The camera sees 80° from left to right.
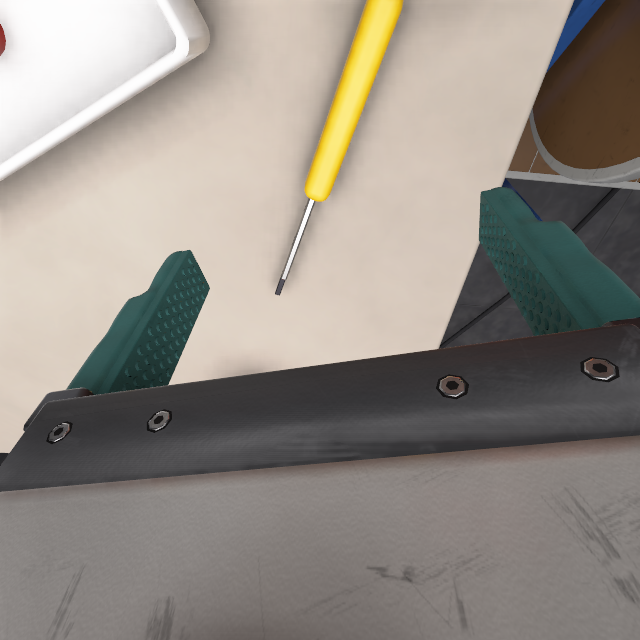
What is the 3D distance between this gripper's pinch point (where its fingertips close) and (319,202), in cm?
16.7

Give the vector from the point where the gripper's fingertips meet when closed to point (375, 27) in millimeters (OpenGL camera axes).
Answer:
(27, 134, -63)

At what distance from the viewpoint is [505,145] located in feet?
0.889

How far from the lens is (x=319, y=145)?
0.851ft

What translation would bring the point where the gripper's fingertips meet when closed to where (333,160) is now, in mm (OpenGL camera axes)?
(5, 80, -111)

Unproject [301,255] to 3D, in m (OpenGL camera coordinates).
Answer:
(-0.016, 0.057, -0.336)

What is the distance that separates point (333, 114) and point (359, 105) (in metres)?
0.017

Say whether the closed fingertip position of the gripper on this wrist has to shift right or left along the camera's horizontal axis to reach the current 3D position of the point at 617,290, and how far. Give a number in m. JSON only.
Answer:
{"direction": "right", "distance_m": 0.060}

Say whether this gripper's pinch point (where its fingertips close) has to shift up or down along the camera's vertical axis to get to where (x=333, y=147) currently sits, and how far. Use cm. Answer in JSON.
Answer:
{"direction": "up", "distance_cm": 8.6}

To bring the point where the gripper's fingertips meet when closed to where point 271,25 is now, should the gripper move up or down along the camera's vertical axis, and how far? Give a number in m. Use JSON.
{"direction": "up", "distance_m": 0.150}

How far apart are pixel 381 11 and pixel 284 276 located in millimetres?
193

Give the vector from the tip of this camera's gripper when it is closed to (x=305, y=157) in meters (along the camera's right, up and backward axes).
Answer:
(-0.015, 0.090, -0.132)

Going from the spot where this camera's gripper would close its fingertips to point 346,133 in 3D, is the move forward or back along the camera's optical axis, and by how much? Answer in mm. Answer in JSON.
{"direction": "forward", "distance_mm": 100}

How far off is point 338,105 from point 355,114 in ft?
0.040

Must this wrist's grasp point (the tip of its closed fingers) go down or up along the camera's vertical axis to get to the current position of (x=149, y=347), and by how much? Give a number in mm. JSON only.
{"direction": "down", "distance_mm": 38}

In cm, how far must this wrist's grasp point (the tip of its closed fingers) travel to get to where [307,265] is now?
19.4

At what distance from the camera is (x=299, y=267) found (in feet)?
1.128

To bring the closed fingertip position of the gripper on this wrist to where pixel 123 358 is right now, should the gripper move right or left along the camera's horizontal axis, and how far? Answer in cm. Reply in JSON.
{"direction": "left", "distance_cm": 6.0}

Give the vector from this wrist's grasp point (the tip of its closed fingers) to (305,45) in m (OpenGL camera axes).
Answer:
(-0.013, 0.142, -0.088)

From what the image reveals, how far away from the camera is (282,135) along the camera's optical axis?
27.2 cm
